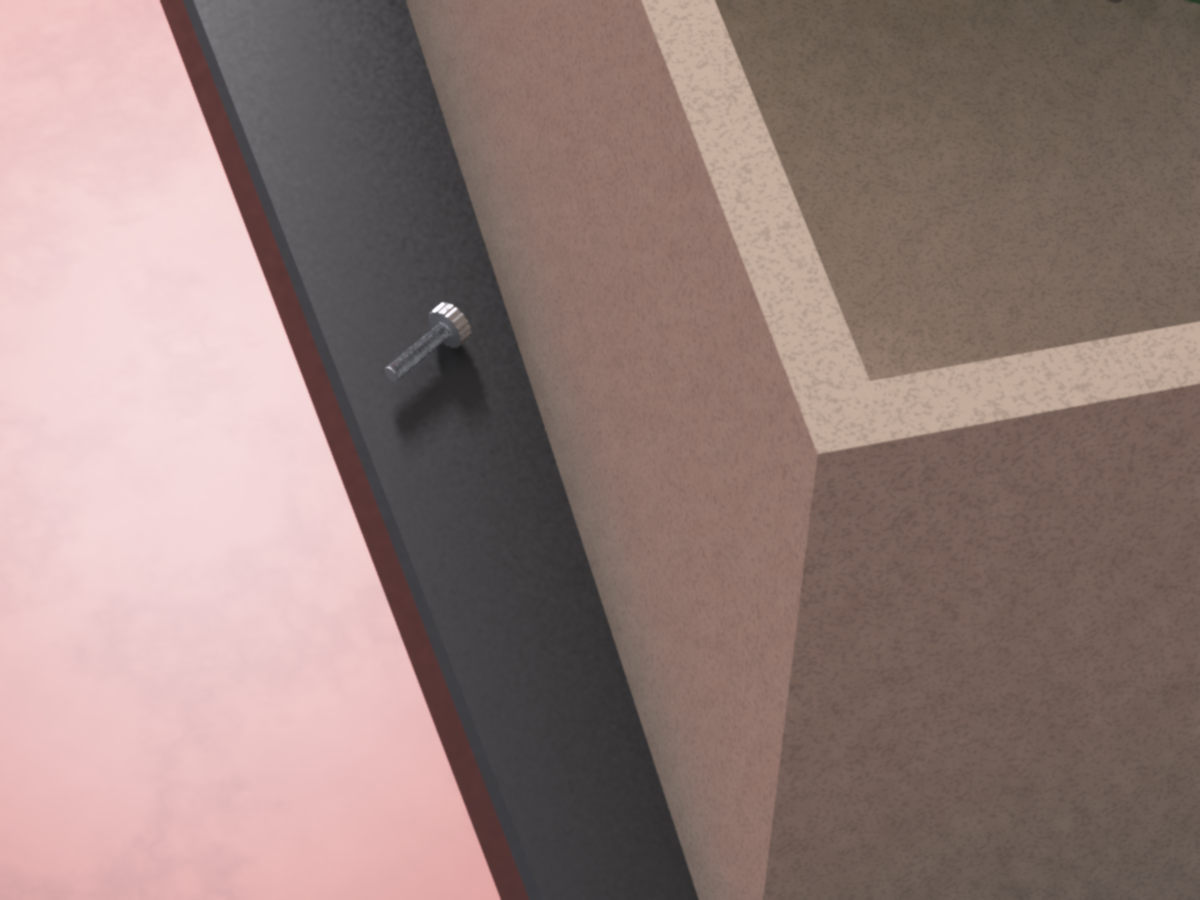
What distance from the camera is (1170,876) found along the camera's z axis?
0.629 metres

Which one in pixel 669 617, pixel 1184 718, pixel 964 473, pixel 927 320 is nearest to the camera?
pixel 964 473

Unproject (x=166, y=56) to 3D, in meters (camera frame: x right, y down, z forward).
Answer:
(-0.251, -0.228, 2.000)

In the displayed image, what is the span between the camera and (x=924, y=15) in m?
0.808

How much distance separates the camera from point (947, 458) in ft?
1.686

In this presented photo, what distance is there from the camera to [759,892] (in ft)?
1.967

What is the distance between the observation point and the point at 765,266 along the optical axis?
52.8 cm

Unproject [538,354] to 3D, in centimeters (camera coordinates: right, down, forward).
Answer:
(-1.3, -2.0, 72.0)

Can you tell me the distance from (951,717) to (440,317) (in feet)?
0.672

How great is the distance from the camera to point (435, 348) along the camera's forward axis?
0.737m

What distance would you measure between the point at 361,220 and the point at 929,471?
0.903 ft

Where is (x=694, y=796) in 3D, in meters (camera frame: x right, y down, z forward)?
(0.018, 0.064, 0.641)

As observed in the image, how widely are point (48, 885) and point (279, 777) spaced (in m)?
0.124

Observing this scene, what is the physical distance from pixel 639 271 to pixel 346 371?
0.478 feet

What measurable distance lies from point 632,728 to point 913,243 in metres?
0.144

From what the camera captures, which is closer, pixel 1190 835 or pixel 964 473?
pixel 964 473

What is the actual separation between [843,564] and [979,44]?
0.301 meters

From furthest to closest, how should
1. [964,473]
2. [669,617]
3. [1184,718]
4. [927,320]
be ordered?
[927,320], [669,617], [1184,718], [964,473]

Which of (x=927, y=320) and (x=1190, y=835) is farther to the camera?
(x=927, y=320)

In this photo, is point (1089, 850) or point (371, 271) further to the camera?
point (371, 271)

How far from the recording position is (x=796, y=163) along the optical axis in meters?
0.776

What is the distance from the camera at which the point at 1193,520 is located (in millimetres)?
543

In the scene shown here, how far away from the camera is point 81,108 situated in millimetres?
1971
